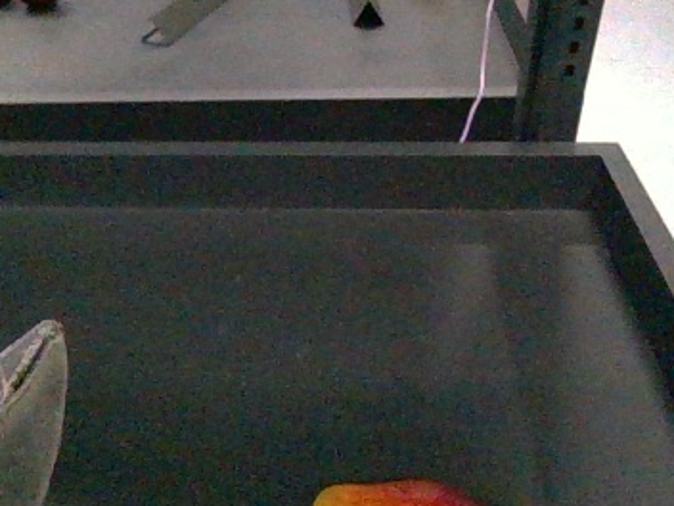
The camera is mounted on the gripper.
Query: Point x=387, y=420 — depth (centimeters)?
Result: 60.5 cm.
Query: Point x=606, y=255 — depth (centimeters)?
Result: 76.3 cm.
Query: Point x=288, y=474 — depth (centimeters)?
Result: 56.3 cm.
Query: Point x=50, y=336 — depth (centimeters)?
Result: 9.4 cm.
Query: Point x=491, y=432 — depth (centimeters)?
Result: 59.7 cm.
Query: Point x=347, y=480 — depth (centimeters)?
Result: 55.8 cm.
